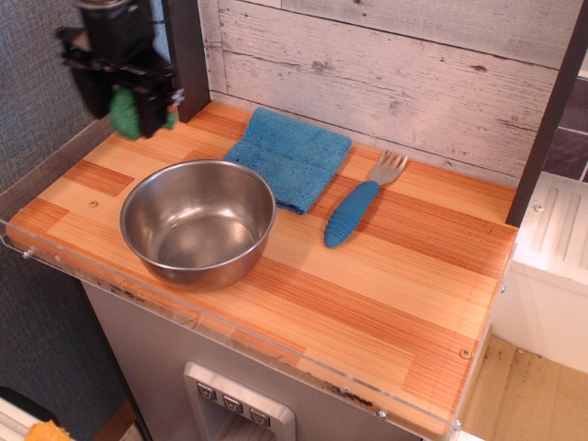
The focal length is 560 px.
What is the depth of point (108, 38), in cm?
38.0
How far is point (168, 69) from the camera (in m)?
0.392
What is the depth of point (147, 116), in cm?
41.6
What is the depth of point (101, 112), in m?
0.452
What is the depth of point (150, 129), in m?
0.429
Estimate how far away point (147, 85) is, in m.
0.401
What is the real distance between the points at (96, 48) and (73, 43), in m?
0.026
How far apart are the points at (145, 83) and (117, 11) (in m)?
0.053
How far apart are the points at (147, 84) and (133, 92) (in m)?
0.012
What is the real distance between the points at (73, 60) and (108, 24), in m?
0.063
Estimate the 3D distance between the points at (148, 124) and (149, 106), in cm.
1.9
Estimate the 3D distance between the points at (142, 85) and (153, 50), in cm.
2.8
